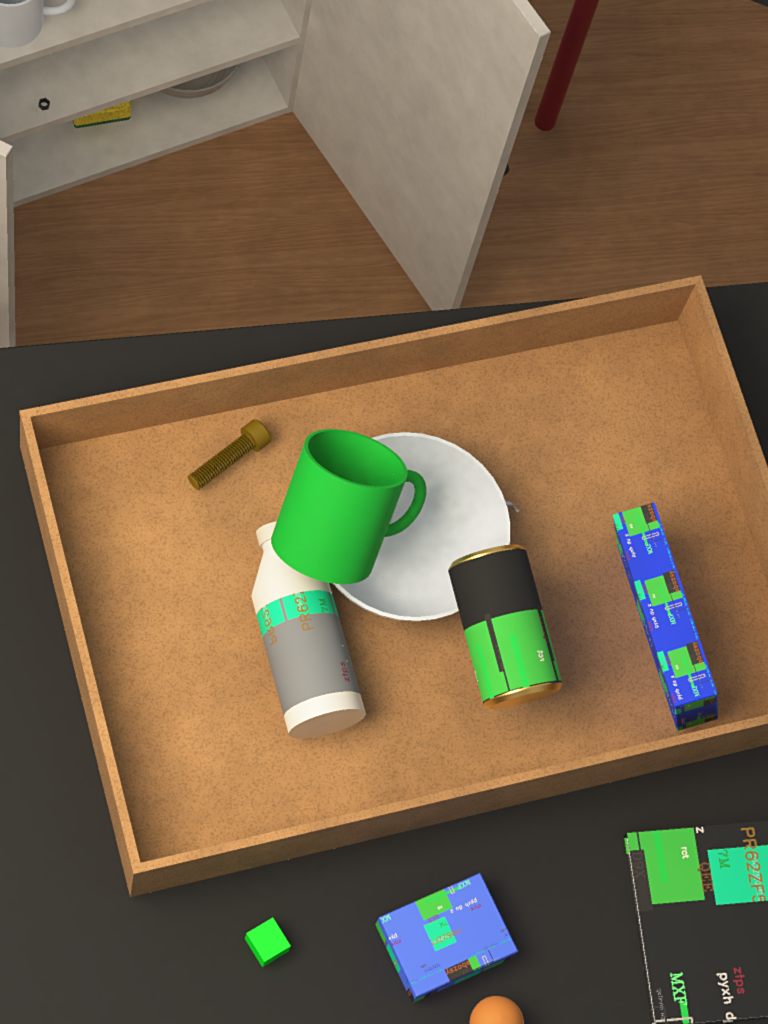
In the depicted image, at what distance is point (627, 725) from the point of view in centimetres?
223.7

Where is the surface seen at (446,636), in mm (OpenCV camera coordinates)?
(52, 104, 2247)

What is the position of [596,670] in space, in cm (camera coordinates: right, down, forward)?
(17.9, 13.3, 225.2)

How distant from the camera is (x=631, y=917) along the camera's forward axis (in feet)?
7.150

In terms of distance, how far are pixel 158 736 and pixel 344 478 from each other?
0.260 m

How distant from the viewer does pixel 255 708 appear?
7.229ft

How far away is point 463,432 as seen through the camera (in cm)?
231.9

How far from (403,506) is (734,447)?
292 mm

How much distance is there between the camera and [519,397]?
233.8 centimetres

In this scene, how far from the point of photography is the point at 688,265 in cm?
346.2

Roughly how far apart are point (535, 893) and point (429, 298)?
4.378 ft

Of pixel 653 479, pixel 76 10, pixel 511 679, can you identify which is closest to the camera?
pixel 511 679

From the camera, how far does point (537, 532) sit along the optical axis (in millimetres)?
2293

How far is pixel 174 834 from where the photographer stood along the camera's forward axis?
2.156m

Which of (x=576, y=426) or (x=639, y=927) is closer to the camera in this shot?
(x=639, y=927)

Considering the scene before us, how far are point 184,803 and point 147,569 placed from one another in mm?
204

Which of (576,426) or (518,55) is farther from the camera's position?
(518,55)
